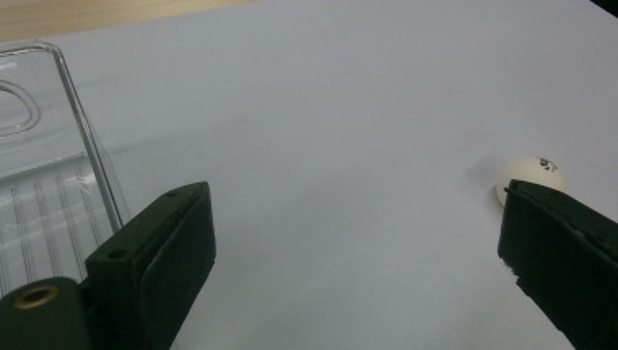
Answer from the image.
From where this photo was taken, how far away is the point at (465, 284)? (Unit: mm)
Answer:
~200 millimeters.
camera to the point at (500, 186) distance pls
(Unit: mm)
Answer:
~227 millimeters.
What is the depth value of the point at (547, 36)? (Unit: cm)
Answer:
~37.5 centimeters.
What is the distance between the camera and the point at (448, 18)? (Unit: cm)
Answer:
~36.3 centimeters.
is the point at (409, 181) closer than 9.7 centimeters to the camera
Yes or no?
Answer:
No.
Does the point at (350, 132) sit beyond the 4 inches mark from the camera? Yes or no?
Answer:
Yes.
